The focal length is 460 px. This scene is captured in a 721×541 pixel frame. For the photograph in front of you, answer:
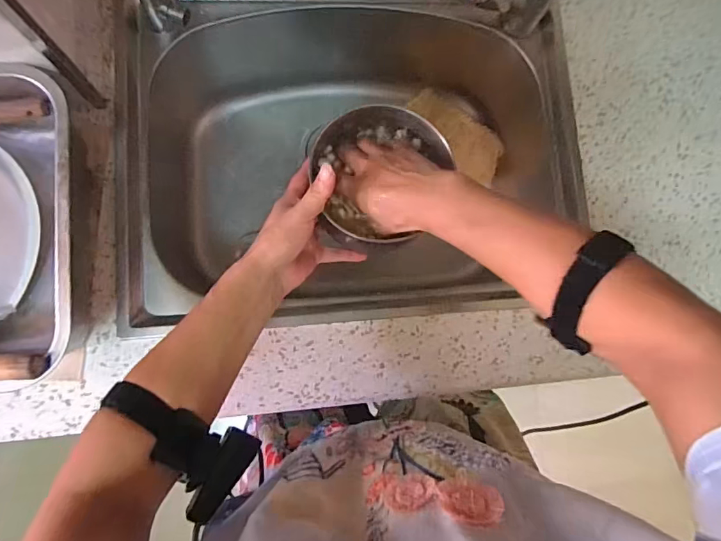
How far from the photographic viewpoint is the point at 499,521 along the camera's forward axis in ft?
0.859

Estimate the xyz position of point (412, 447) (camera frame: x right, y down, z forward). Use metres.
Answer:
(0.040, 0.137, 0.368)

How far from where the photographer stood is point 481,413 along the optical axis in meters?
0.652

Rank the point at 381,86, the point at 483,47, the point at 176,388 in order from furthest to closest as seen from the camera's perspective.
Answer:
1. the point at 381,86
2. the point at 483,47
3. the point at 176,388

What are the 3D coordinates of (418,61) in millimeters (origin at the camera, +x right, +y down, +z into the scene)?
(97, -358, 770)

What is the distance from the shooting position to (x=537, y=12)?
56.0 centimetres

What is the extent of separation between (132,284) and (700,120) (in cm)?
75.1

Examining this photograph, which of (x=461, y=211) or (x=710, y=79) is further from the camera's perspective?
(x=710, y=79)

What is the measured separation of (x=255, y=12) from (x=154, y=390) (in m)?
0.496

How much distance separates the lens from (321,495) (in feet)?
1.060

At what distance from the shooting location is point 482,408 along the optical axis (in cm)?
67.0

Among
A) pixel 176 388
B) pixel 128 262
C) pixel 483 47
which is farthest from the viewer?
pixel 483 47

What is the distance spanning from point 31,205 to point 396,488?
46.3 cm

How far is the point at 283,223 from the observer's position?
0.409 metres

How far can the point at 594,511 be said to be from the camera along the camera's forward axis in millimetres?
260

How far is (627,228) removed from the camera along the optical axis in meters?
0.588

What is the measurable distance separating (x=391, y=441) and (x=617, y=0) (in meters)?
0.638

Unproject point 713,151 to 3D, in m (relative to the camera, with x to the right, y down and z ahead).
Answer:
(0.467, -0.159, 0.609)

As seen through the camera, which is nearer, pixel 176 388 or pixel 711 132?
pixel 176 388

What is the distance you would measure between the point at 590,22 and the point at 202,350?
0.630 m

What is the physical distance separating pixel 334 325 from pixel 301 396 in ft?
0.283

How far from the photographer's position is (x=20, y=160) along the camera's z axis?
0.489 metres
